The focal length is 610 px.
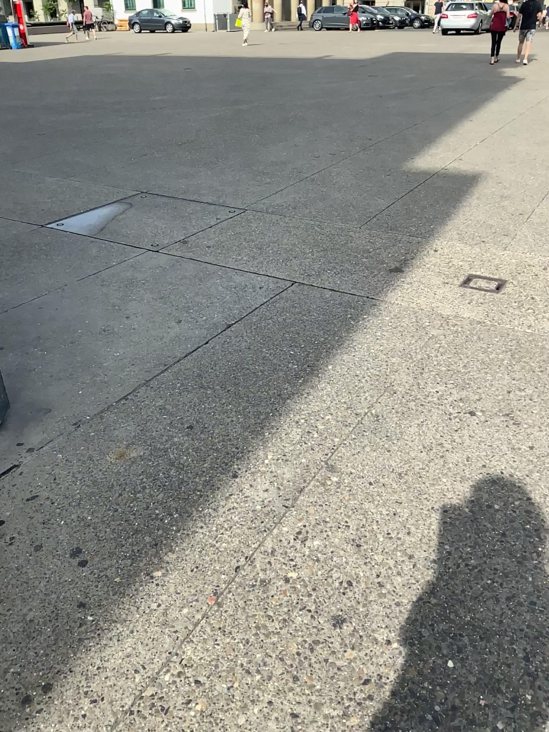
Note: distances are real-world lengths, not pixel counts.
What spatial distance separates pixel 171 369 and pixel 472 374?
1.42 m

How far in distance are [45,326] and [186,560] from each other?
1937 mm

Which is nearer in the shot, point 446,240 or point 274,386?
point 274,386

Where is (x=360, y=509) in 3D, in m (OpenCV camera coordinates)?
(0.30, 0.52, 2.09)

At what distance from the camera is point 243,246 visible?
4480mm

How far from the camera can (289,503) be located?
212 cm

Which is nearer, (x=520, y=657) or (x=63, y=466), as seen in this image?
(x=520, y=657)

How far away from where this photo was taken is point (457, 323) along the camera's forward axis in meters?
3.35

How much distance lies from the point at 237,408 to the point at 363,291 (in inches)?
57.8

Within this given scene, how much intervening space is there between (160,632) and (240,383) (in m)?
1.30

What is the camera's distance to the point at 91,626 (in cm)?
170

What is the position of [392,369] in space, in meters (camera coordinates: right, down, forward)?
(0.56, 0.05, 2.90)

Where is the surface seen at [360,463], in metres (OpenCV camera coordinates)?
(0.33, 0.40, 2.30)

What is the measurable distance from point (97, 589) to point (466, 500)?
124 centimetres

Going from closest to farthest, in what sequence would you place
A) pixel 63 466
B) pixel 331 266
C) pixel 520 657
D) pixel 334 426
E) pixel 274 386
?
pixel 520 657, pixel 63 466, pixel 334 426, pixel 274 386, pixel 331 266

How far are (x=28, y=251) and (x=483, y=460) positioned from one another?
3498 mm

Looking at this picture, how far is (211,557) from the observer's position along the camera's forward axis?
191 centimetres

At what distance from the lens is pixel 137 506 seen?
6.92 ft

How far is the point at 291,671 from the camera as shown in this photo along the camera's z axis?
1.58 m

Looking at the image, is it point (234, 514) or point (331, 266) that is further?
point (331, 266)

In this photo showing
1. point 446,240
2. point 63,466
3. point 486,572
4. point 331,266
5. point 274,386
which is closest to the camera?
point 486,572

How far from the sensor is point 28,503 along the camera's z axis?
83.7 inches

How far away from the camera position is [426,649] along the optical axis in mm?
1628
